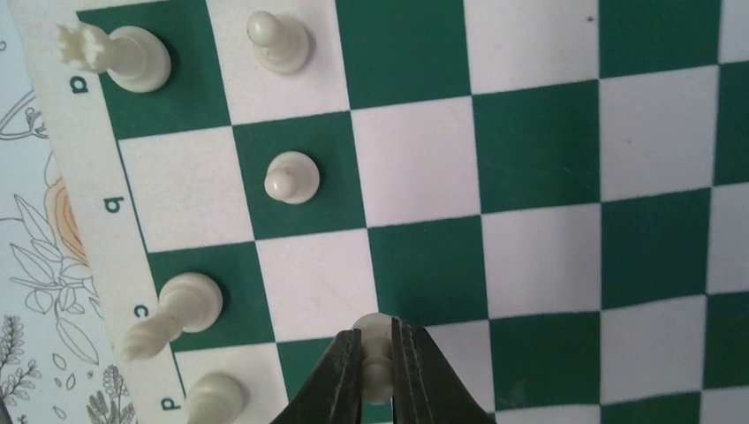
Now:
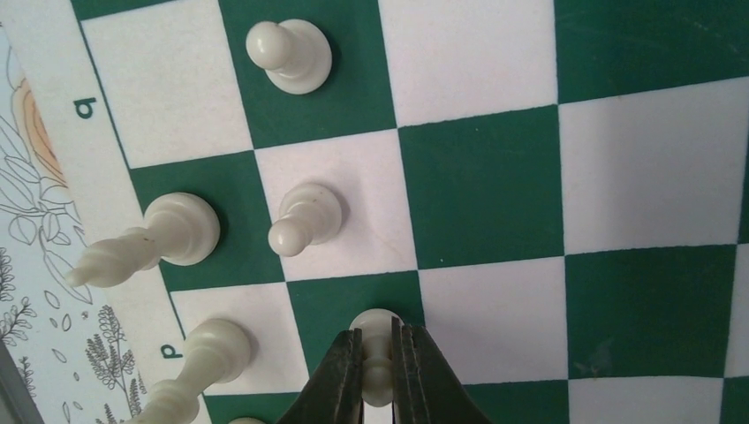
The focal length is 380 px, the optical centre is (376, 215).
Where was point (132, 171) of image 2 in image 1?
[149, 255]
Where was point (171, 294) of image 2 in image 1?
[175, 355]
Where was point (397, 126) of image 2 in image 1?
[366, 227]
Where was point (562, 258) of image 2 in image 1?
[486, 320]
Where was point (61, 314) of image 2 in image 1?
[66, 375]
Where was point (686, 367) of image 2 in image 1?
[576, 398]
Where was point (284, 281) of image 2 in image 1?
[275, 341]
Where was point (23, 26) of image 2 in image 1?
[67, 142]
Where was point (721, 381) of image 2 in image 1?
[599, 407]
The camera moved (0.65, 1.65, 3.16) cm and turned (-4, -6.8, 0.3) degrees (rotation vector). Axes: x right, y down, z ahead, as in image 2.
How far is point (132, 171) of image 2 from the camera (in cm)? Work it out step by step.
Same point in image 1: (149, 255)
Lens distortion: small
Without the rotation = (149, 255) rotated by (4, 6.8, -0.3) degrees = (207, 228)
Disparity in x = 207 - 132 = 75 px
Pixels from centre = 207 - 376 = -169 px
Depth = (focal length * move right - pixels from centre * move ahead) / disparity = (380 * 0.65 - (-169) * 3.16) / 75 = (247 - (-534.04)) / 75 = 781.04 / 75 = 10.4 cm
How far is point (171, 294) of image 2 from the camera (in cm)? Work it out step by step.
Same point in image 1: (175, 355)
Lens distortion: small
Without the rotation = (175, 355) rotated by (4, 6.8, -0.3) degrees = (234, 320)
Disparity in x = 234 - 171 = 63 px
Pixels from centre = 234 - 376 = -142 px
Depth = (focal length * move right - pixels from centre * move ahead) / disparity = (380 * 0.65 - (-142) * 3.16) / 63 = (247 - (-448.72)) / 63 = 695.72 / 63 = 11.0 cm
